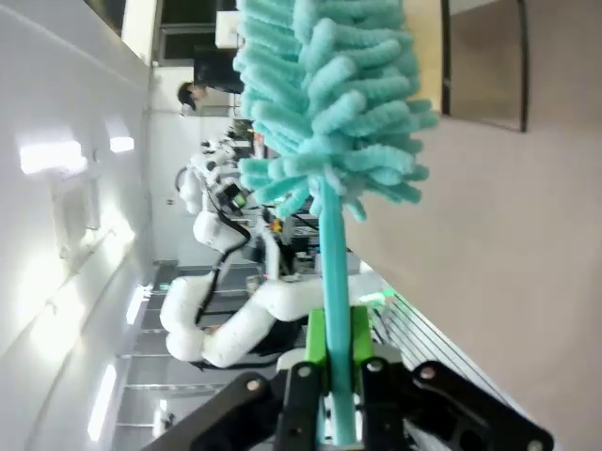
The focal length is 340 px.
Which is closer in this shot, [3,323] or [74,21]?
[3,323]

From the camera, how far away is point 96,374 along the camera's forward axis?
2.748 metres

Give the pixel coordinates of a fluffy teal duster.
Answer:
[324,113]

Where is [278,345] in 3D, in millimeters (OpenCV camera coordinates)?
(-129, 1013, 3007)

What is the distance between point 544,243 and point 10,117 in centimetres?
256.0

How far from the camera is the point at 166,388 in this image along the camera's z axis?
3367mm

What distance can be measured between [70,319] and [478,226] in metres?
2.940

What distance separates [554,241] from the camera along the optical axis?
13.59 inches

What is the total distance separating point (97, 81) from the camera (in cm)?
302.3

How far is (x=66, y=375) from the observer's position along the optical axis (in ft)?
7.005

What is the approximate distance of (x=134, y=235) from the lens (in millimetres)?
4795

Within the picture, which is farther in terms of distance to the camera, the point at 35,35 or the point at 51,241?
the point at 51,241

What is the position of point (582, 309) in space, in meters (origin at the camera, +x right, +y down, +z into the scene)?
(0.349, 0.091, 0.297)

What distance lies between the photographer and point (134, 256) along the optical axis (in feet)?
15.387

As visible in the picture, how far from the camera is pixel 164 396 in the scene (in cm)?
326.2

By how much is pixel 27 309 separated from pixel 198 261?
443.0 cm

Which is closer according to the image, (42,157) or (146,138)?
(42,157)

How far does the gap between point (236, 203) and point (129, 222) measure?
4149mm
